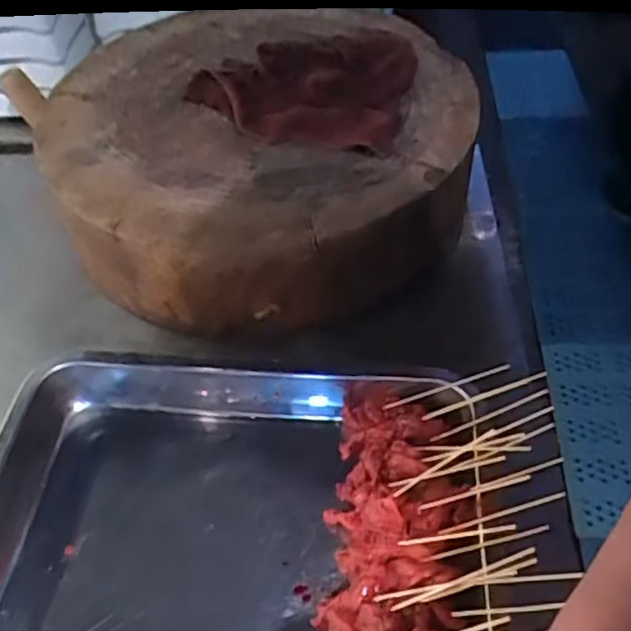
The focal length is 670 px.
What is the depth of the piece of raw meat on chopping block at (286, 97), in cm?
57.9
